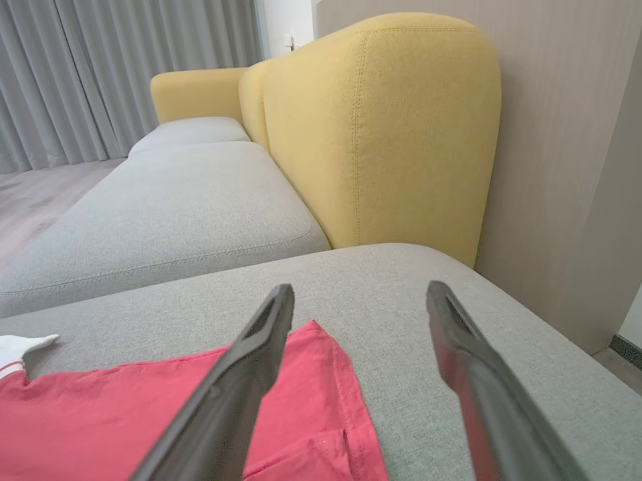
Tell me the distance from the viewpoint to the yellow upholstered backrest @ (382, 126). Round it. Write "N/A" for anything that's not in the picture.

52 centimetres

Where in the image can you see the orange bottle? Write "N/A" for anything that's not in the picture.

N/A

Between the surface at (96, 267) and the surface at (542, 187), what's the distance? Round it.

75 centimetres

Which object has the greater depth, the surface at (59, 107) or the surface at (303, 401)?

The surface at (59, 107)

